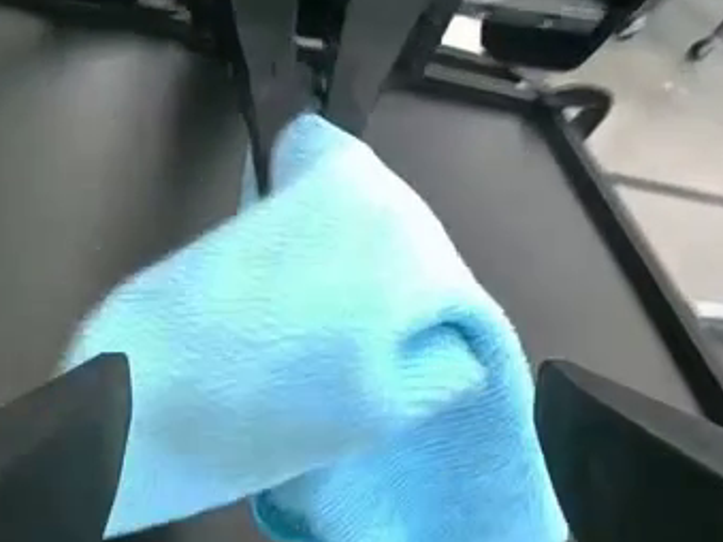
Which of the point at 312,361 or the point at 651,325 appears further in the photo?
the point at 651,325

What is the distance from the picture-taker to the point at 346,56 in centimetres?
18.8

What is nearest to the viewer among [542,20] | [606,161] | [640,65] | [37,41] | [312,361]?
[312,361]

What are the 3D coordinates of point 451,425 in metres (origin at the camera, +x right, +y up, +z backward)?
(0.018, -0.032, -0.146)

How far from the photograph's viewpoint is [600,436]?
0.304 ft

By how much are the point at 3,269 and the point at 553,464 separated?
1.218ft

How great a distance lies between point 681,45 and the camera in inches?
157.92

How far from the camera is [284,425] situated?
0.437 feet

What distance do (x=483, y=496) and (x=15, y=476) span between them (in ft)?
0.356

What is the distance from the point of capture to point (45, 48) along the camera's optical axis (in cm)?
52.5

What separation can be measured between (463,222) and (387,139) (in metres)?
0.107

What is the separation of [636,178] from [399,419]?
2844 millimetres

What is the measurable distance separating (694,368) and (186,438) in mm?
576

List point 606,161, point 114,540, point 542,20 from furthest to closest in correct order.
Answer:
point 606,161
point 114,540
point 542,20

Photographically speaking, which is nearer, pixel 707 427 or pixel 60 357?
pixel 707 427

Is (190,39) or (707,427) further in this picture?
(190,39)

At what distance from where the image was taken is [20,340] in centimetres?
36.4

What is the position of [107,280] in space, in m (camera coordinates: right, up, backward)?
(-0.159, -0.006, -0.415)

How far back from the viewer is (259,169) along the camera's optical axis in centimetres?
18.1

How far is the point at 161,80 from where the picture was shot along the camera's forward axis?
0.563 m

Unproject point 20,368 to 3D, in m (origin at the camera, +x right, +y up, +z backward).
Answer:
(-0.185, -0.053, -0.354)

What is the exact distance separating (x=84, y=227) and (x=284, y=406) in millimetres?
348

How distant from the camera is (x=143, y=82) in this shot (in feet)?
1.809
